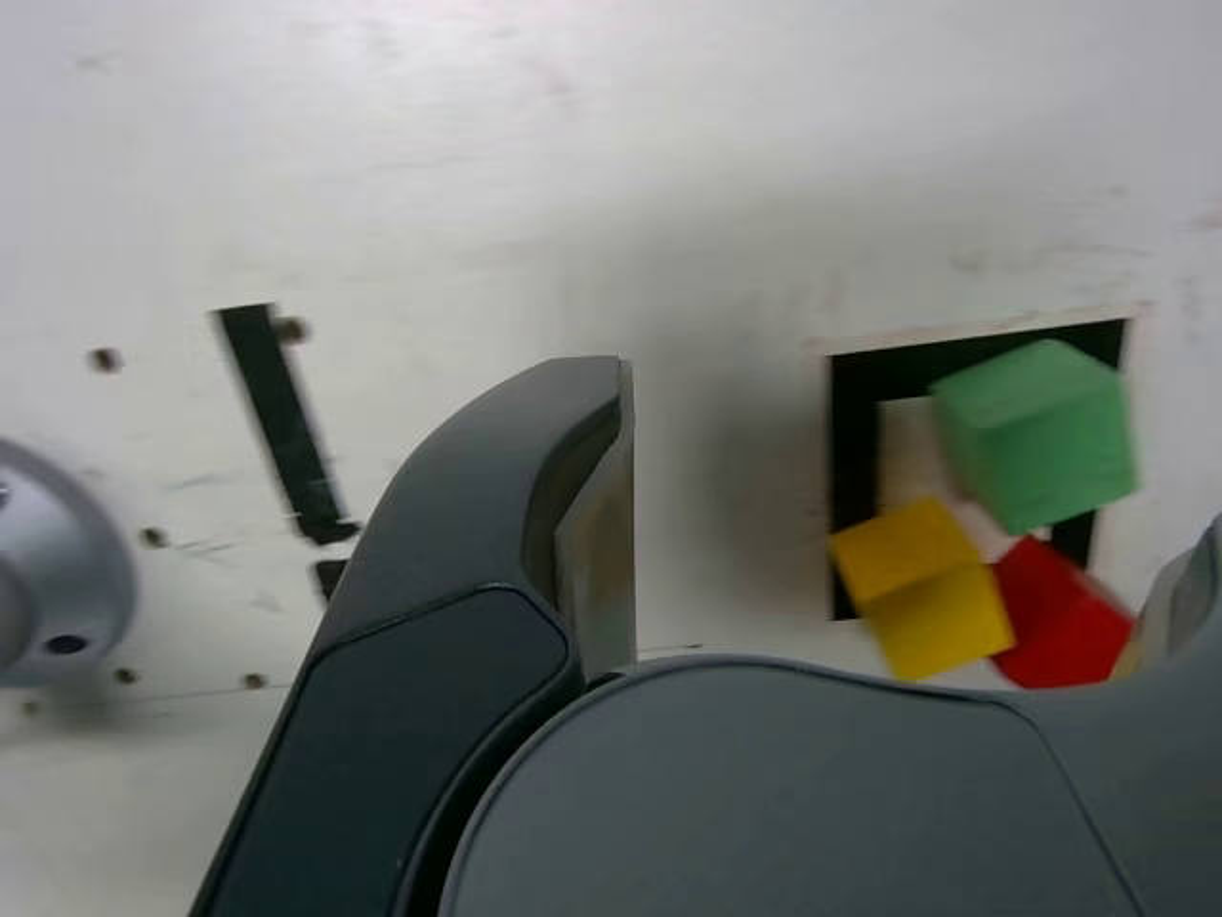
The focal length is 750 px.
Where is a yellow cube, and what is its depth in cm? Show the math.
Location: (921, 591)
Opposite edges: (888, 514), (957, 663)
Size in the image = √((957 − 888)² + (663 − 514)²) = 164 px
Actual size ≈ 5.3 cm
Depth = focal length × actual size ÷ size in the image = 750 × 5.3 ÷ 164 = 24.2 cm
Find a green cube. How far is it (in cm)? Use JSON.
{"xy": [1035, 430], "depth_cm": 20.9}
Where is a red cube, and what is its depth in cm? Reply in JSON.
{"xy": [1054, 616], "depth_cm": 23.8}
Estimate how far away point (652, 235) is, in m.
0.224
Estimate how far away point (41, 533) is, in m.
0.248
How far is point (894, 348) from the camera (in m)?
0.239
